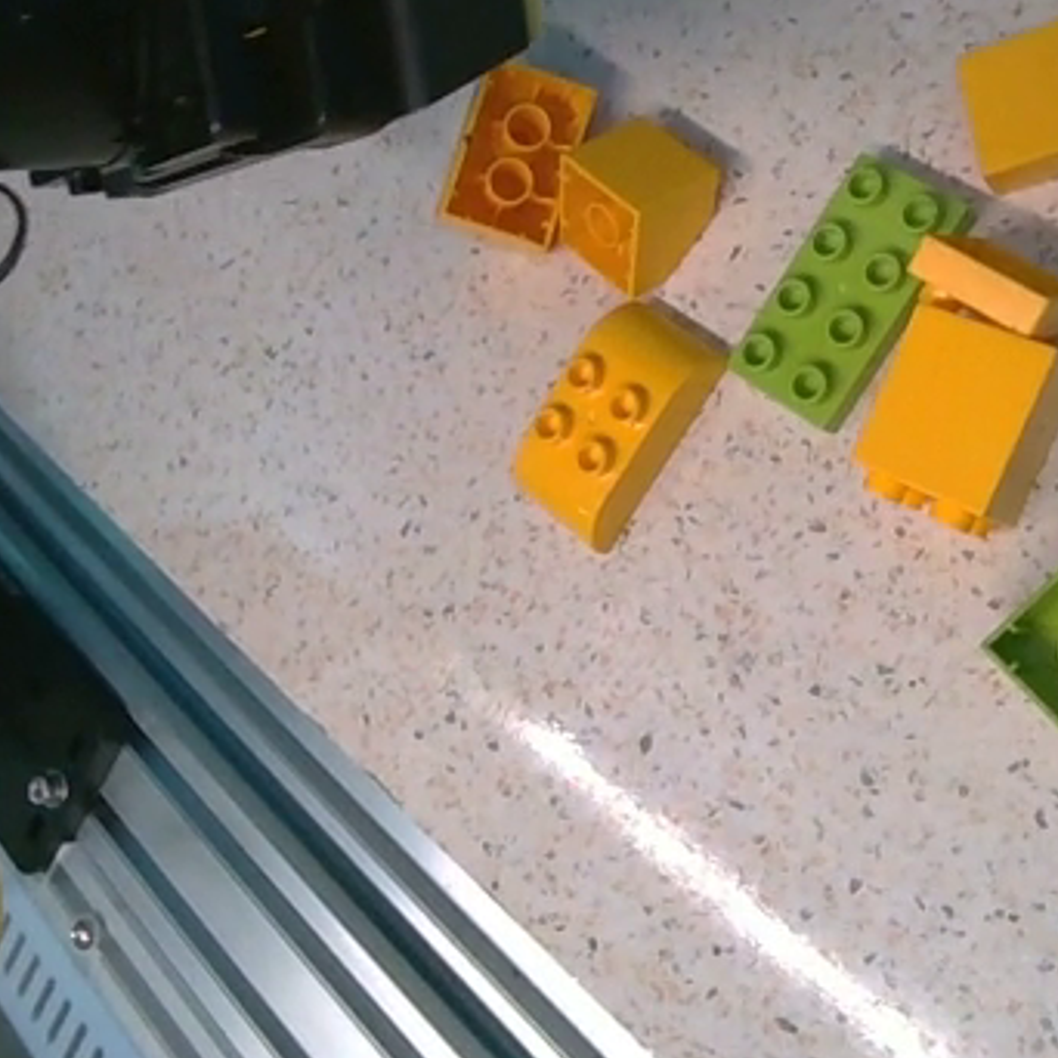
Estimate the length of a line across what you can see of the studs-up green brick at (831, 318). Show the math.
Real span ≈ 6.3 cm
Edges: (777, 402), (920, 181)
Span in pixels = sqrt((920 - 777)^2 + (402 - 181)^2) = 263 px
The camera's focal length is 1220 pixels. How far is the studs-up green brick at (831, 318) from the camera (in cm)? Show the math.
Distance from the camera = focal length * real span / span in pixels = 1220 * 6.3 / 263 = 29.2 cm
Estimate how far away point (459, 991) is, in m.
0.34
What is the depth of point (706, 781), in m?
0.31
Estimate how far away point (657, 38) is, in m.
0.35
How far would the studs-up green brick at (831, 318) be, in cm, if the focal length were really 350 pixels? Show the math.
Distance from the camera = focal length * real span / span in pixels = 350 * 6.3 / 263 = 8.4 cm
